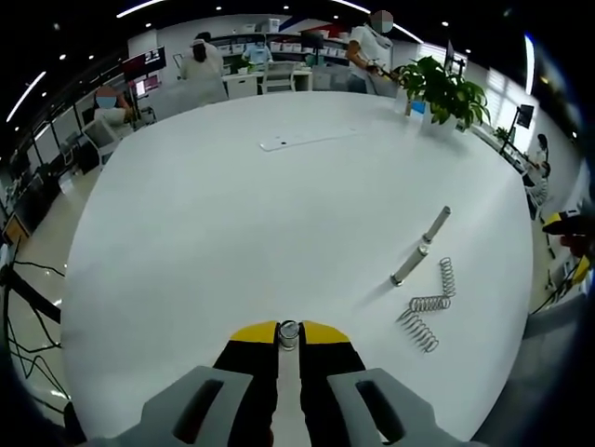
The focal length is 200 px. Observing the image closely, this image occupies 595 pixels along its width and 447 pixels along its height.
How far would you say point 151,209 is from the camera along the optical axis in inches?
9.97

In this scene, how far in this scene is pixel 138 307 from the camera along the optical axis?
155 mm

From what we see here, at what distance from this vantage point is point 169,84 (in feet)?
2.177

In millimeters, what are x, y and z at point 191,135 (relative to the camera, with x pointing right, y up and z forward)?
(-280, 267, 444)

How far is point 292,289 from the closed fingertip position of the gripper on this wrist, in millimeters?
67

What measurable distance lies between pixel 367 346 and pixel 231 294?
5.35 inches

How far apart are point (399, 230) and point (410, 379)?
0.183 meters

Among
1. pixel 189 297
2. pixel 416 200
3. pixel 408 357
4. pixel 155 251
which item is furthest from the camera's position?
pixel 416 200

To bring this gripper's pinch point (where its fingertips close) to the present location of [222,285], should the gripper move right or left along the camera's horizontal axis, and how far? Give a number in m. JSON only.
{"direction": "left", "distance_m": 0.073}

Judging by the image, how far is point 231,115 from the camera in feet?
1.803

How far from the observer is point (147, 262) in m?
0.193

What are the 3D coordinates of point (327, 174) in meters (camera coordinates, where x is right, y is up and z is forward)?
(0.058, 0.094, 0.307)

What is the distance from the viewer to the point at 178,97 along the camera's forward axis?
0.732 metres

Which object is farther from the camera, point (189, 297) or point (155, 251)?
point (155, 251)

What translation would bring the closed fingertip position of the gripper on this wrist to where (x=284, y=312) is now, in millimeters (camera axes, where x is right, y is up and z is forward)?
(-11, -14, 52)

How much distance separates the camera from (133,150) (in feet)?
1.419

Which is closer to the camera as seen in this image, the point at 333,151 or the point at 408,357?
the point at 408,357

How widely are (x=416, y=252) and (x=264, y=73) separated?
294.0 cm

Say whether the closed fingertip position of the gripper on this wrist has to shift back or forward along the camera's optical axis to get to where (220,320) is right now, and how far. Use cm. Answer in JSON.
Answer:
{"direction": "forward", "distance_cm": 4.3}

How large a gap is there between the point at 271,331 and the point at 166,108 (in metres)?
1.127

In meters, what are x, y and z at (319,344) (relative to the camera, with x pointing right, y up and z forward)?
(0.012, -0.050, 0.078)

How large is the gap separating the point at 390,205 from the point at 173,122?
0.777 metres

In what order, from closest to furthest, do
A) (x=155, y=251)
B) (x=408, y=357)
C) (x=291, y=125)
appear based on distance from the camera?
(x=408, y=357)
(x=155, y=251)
(x=291, y=125)

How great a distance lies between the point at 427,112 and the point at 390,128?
0.250 metres

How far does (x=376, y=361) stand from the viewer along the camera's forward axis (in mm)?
134

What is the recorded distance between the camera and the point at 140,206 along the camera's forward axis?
0.849 ft

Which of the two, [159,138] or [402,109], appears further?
[402,109]
